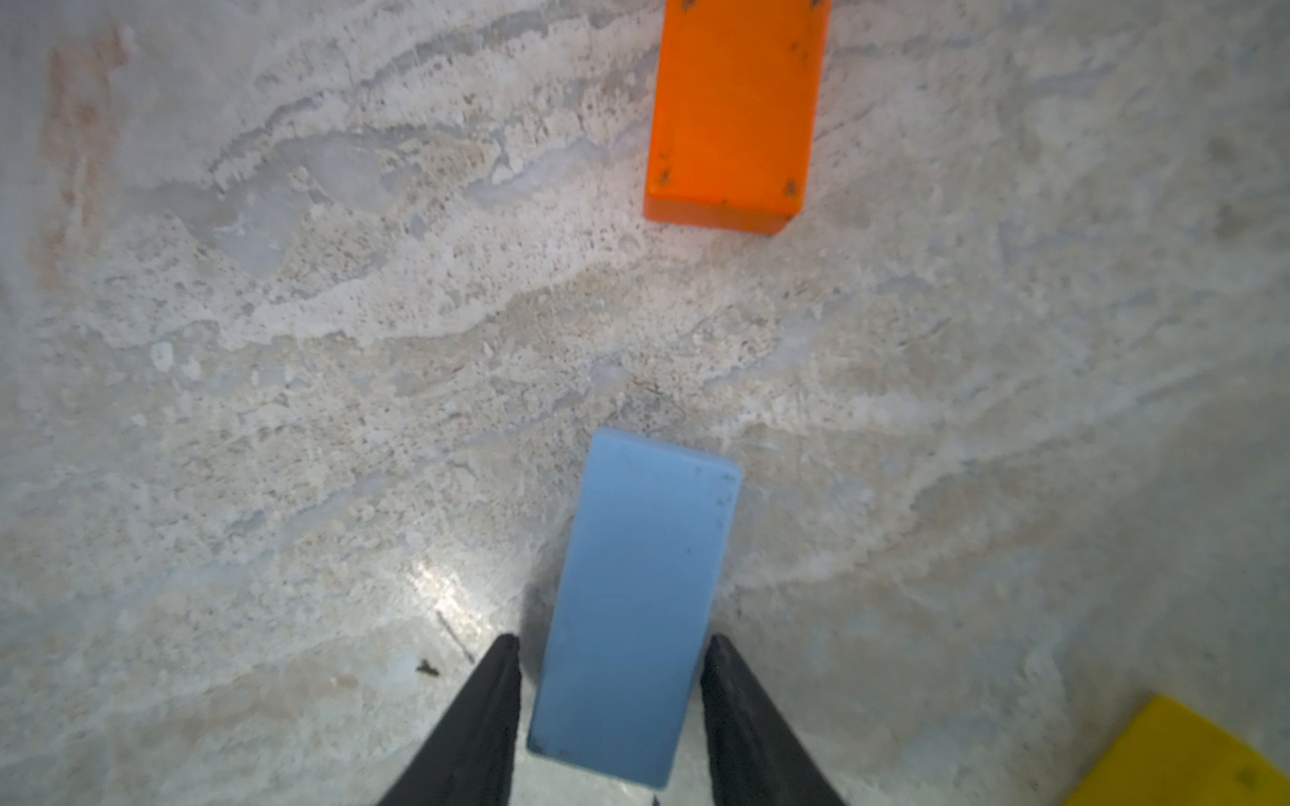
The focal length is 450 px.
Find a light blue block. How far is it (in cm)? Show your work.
Location: (656, 502)
Edges: (559, 591), (706, 624)
Span in pixels = √((706 − 559)² + (624 − 591)²) = 151 px
Physical span ≈ 2.8 cm
Depth = focal length × physical span ÷ span in pixels = 450 × 2.8 ÷ 151 = 8.3 cm
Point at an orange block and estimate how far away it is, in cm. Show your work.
Location: (741, 60)
Edges: (655, 100), (813, 118)
Span in pixels = √((813 − 655)² + (118 − 100)²) = 159 px
Physical span ≈ 2.8 cm
Depth = focal length × physical span ÷ span in pixels = 450 × 2.8 ÷ 159 = 7.9 cm
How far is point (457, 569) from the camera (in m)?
0.102
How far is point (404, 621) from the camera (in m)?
0.103
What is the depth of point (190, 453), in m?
0.104
